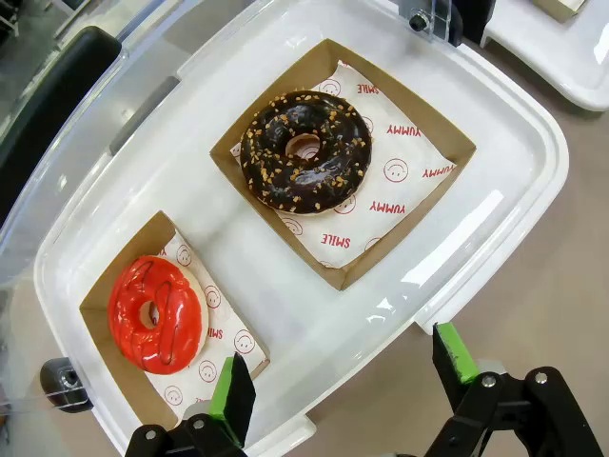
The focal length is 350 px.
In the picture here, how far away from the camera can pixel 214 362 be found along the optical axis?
0.25 m

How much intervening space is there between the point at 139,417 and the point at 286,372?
130mm

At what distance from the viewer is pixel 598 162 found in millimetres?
208

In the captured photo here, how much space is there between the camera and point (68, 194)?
11.47 inches

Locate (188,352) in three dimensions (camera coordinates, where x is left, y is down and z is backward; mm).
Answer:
(83, 86, -231)

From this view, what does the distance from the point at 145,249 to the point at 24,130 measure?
20.1 cm

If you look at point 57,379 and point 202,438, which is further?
point 57,379

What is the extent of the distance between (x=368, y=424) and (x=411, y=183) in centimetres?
17.7

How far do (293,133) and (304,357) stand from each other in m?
0.16

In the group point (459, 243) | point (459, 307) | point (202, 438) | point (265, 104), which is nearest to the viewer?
point (202, 438)

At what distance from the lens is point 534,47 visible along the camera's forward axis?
21.7 cm

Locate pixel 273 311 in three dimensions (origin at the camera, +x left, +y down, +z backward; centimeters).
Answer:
(2.2, 5.7, -24.6)

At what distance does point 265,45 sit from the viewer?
27.3 centimetres

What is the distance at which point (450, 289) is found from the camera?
202 mm

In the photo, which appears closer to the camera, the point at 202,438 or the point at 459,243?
the point at 202,438

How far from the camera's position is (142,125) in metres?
0.29

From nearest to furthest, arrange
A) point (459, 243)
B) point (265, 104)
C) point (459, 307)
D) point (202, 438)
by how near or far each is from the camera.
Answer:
1. point (202, 438)
2. point (459, 307)
3. point (459, 243)
4. point (265, 104)

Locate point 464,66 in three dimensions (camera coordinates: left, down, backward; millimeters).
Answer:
(-121, -126, -218)

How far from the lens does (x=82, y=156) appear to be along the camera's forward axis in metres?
0.28

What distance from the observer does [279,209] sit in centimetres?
22.3

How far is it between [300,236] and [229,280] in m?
0.07

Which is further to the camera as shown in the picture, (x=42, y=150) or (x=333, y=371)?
(x=333, y=371)

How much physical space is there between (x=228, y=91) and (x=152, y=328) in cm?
20.4
